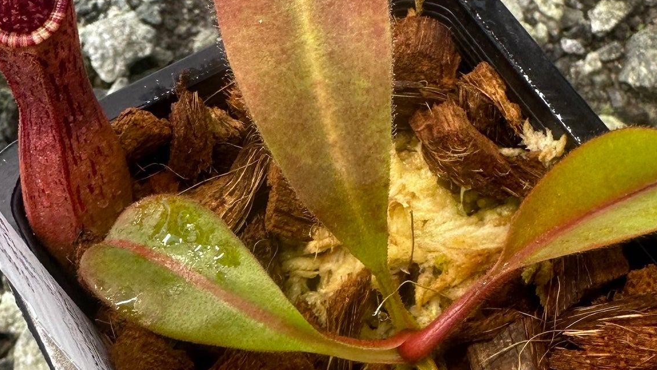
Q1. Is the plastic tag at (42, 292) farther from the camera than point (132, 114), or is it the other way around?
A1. point (132, 114)

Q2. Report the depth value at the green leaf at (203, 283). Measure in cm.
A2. 20.4 centimetres

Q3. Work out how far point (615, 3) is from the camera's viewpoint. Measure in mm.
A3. 325 millimetres

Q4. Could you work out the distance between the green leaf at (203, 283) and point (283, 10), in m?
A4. 0.049 metres

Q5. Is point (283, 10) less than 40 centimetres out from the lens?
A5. yes

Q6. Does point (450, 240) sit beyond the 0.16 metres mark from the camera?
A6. yes

